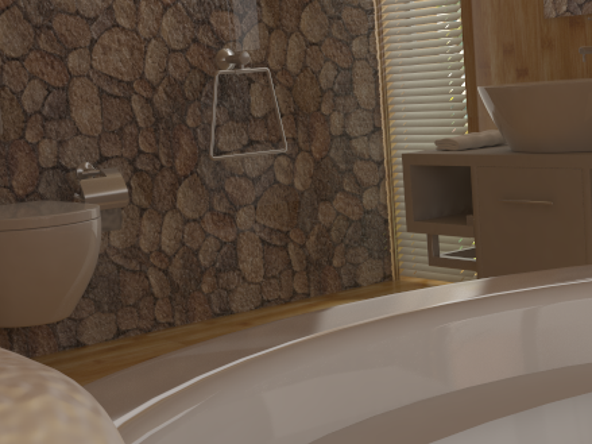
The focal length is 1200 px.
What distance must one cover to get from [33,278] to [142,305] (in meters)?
0.76

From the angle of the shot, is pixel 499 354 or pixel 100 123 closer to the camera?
pixel 499 354

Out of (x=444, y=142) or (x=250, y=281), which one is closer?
(x=444, y=142)

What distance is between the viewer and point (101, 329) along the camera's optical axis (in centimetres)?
409

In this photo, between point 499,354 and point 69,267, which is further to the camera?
point 69,267

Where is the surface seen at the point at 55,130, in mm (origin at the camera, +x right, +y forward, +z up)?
(-778, 3956, 298)

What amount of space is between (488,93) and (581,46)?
52 centimetres

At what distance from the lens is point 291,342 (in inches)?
27.6

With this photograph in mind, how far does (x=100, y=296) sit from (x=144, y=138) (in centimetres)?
56

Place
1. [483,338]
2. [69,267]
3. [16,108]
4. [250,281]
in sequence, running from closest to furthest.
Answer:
1. [483,338]
2. [69,267]
3. [16,108]
4. [250,281]

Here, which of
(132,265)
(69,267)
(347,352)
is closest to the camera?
(347,352)

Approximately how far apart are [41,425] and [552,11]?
3872mm

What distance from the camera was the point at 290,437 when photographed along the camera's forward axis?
0.67 meters

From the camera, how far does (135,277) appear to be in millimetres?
4151

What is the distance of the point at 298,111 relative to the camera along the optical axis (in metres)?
4.52

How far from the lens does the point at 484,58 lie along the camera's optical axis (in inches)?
169

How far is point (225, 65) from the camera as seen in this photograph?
169 inches

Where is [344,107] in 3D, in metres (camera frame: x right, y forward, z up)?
(0.19, 4.65, 0.45)

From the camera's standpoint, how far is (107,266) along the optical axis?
409cm

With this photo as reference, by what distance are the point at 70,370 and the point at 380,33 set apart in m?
1.87

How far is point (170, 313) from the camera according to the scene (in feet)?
13.9

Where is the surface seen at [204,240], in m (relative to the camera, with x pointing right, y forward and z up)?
(-0.33, 4.31, -0.07)

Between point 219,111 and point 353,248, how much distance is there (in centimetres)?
81
